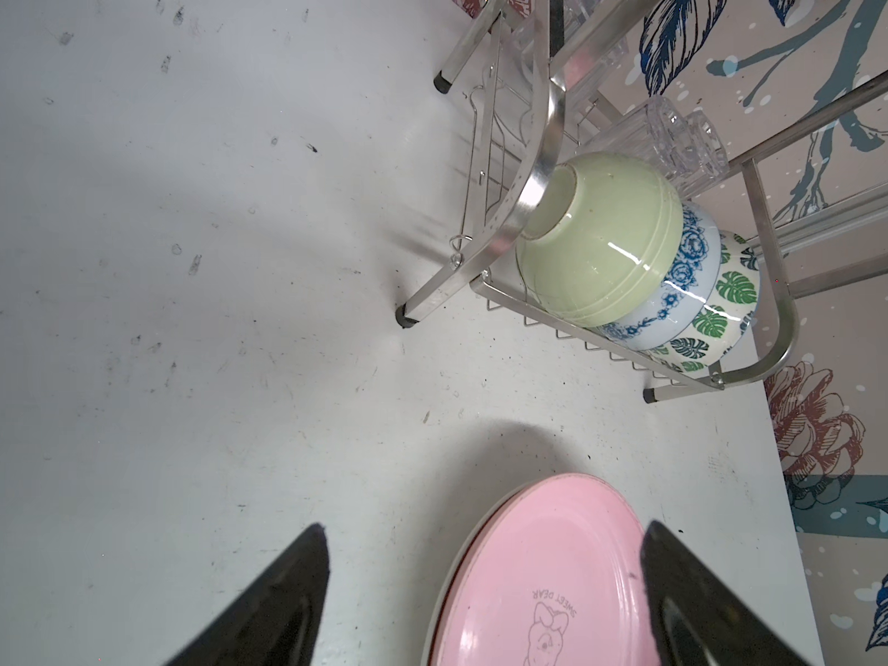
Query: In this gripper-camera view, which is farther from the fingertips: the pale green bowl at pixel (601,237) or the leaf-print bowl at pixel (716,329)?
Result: leaf-print bowl
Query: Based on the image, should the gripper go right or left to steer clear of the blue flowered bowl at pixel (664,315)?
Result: left
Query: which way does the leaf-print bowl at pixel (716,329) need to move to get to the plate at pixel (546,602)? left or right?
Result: left
